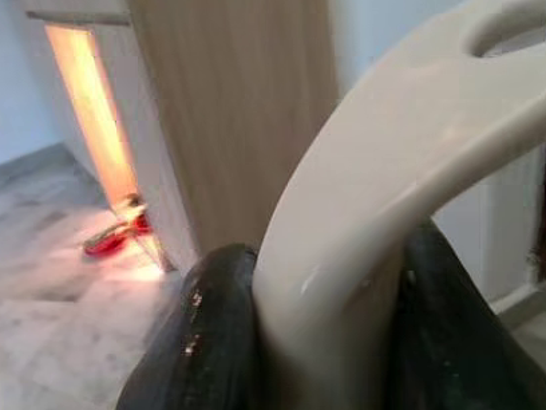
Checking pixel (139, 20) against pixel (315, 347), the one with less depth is pixel (315, 347).
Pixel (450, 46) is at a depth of 0.069 m.
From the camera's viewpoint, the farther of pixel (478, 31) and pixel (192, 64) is pixel (192, 64).
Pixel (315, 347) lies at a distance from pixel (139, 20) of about 1.009 m.
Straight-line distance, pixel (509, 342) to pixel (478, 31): 0.038 m.
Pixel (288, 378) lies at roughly 0.072 m from the camera.
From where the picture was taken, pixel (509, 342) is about 0.066 m away.
